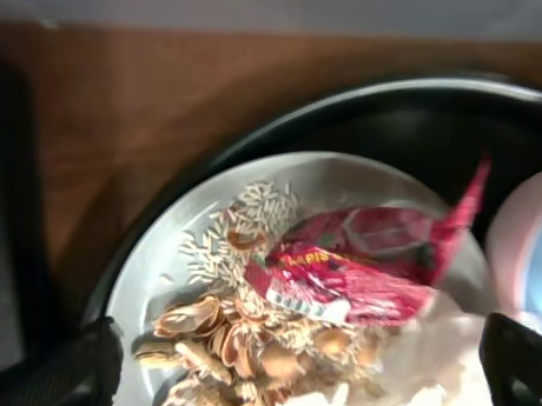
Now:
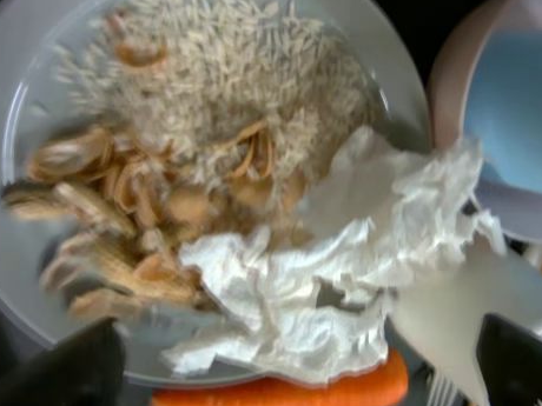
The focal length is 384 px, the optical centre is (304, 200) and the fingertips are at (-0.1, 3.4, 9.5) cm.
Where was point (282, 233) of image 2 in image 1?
[357, 383]
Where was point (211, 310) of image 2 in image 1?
out of view
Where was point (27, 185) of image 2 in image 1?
[152, 339]
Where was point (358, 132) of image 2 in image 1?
[425, 295]
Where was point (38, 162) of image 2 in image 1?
[162, 321]
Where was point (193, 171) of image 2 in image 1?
[284, 334]
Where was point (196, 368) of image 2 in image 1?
out of view
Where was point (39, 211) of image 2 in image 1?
[158, 361]
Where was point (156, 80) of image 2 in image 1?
[255, 257]
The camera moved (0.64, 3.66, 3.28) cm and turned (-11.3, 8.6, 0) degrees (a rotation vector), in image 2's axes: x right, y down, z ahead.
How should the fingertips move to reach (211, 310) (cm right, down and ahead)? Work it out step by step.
Match in image 1: out of view, so can't triangulate
Depth by eye ≈ 18.4 cm
Right of the camera = (x - centre x) · depth / focal length = (211 - 304) · 18.4 / 384 = -4.5 cm
Down from the camera = (y - centre y) · depth / focal length = (310 - 200) · 18.4 / 384 = 5.3 cm
Offset = (right, down, depth) - fingertips = (-4.5, 5.3, 18.4) - (-0.1, 3.4, 9.5) = (-4.4, 1.9, 8.9) cm
If I closed now, would that point be between the fingertips? no
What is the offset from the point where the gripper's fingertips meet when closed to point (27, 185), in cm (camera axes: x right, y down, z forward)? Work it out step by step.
Match in image 1: (152, 339)
Lens distortion: small
With the camera's turn undone = (152, 339) rotated by (11.3, -8.6, 0) degrees = (91, 265)
Parallax in y = 265 - 185 = 80 px
Pixels from centre = 265 - 200 = 65 px
Depth = (focal length · move down - pixels from centre · move ahead) / parallax = (384 · 3.66 - 65 · 3.28) / 80 = (1405.44 - 213.2) / 80 = 1192.24 / 80 = 14.9 cm
Right of the camera = (x - centre x) · depth / focal length = (27 - 304) · 14.9 / 384 = -10.7 cm
Down from the camera = (y - centre y) · depth / focal length = (185 - 200) · 14.9 / 384 = -0.6 cm
Offset = (right, down, depth) - fingertips = (-10.7, -0.6, 14.9) - (-0.1, 3.4, 9.5) = (-10.6, -4.0, 5.4) cm
If I closed now, would that point be between the fingertips? no
